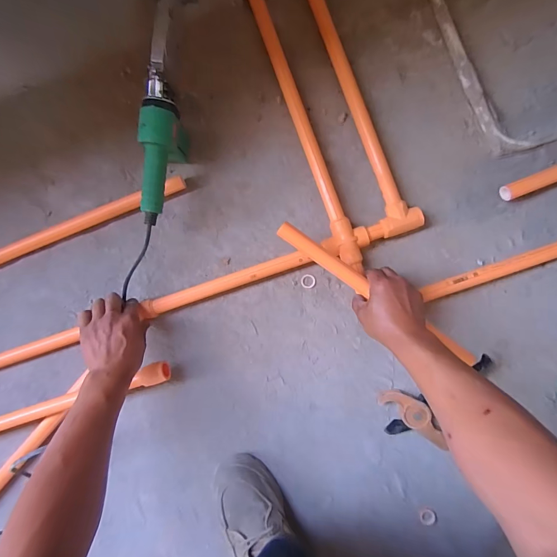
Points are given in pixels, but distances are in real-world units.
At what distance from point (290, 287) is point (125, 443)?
0.417 metres

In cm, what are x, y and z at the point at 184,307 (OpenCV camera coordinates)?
(-17.1, 5.2, 60.8)

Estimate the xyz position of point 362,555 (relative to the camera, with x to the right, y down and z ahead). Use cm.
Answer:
(14.3, 47.6, 59.6)

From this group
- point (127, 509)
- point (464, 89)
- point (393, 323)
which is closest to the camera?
point (393, 323)

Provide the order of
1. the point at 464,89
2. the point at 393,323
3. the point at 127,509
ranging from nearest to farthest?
the point at 393,323, the point at 464,89, the point at 127,509

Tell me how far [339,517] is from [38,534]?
463 millimetres

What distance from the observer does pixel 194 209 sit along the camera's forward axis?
61.5cm

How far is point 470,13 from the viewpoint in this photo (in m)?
0.575

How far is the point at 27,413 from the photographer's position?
59.6 centimetres

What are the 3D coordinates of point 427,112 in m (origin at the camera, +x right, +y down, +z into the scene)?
(0.259, -0.291, 0.587)

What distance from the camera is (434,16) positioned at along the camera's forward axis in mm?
569

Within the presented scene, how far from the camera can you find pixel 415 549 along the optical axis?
1.935 feet

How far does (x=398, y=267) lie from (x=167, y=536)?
640mm

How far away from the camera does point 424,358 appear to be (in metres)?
0.419

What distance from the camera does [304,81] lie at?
601 millimetres

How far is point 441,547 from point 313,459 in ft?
0.817

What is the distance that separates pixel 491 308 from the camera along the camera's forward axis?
585mm

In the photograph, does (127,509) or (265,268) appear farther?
(127,509)

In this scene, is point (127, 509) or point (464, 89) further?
point (127, 509)

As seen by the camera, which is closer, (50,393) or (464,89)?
(464,89)

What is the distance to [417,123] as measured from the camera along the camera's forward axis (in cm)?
58.9

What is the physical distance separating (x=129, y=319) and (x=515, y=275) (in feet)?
2.096

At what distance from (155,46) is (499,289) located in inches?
26.17
